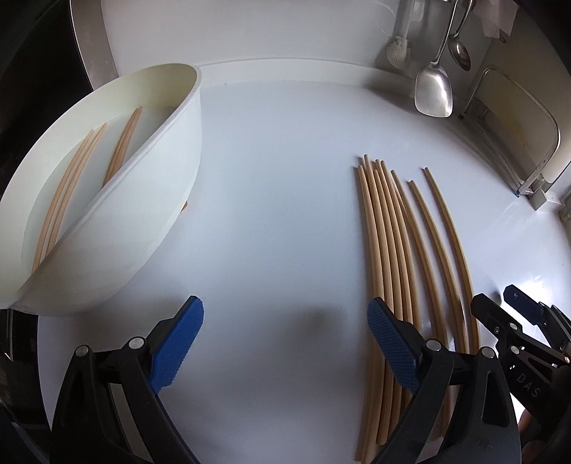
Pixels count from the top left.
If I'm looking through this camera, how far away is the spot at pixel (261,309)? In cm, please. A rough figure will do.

13 centimeters

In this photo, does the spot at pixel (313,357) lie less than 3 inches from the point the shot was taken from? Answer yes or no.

no

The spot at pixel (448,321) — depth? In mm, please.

124 millimeters

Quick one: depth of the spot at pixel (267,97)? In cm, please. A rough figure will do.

25 centimeters

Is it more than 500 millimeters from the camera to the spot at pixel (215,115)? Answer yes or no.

no

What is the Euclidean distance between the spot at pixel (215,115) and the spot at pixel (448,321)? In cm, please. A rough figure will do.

32 centimeters

